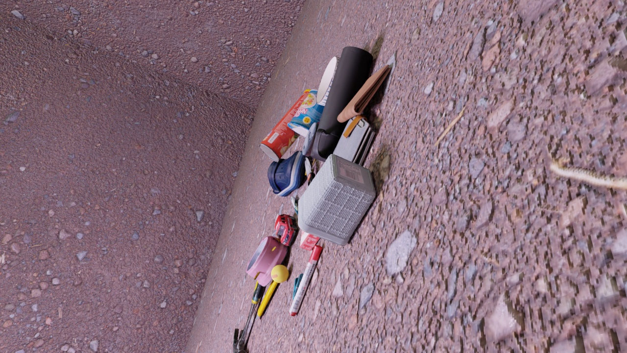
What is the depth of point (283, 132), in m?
1.197
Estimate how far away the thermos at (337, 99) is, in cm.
94.2
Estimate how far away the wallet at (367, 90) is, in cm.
86.4
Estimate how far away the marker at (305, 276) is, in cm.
86.1
